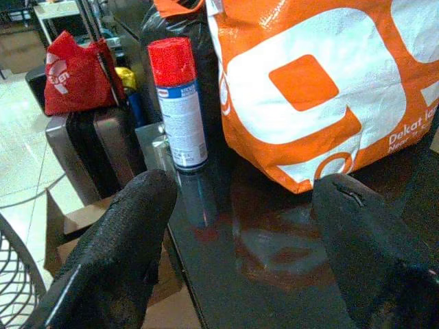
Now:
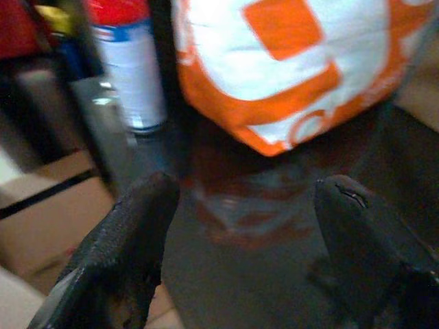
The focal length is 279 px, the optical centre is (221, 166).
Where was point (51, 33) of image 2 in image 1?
[120, 88]
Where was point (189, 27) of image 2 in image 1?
[227, 86]
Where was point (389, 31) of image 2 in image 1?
[403, 85]
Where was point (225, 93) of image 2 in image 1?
[256, 138]
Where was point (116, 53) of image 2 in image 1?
[169, 106]
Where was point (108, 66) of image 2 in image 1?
[163, 115]
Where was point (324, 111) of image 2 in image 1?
[346, 153]
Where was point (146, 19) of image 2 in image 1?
[194, 80]
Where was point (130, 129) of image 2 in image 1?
[178, 167]
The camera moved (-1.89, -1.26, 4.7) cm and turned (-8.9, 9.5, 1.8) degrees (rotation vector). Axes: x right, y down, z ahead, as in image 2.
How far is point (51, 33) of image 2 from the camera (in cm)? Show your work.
In image 1: (120, 88)
Lens distortion: small
With the camera's turn undone = (120, 88) rotated by (8.9, -9.5, -1.8) degrees = (52, 34)
Shift in x = 52 - 51 = 1 px, too small to triangulate
Estimated depth ≈ 73.3 cm
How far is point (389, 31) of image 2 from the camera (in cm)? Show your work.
In image 1: (403, 85)
Lens distortion: small
With the camera's turn undone = (403, 85) rotated by (8.9, -9.5, -1.8) degrees = (348, 40)
Shift in x = 348 - 389 = -41 px
Pixels from centre = 348 - 221 = 127 px
Depth = (focal length × move right - pixels from centre × move ahead) / shift = (279 × (-1.89) - 127 × 4.7) / (-41) = (-527.31 - 596.9) / (-41) = -1124.21 / (-41) = 27.4 cm
